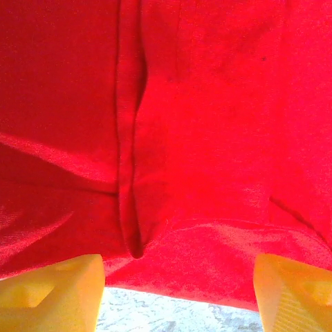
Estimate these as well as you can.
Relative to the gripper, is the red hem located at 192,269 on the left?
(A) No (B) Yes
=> (A) No
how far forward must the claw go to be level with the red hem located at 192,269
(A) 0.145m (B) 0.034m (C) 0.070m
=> (C) 0.070m
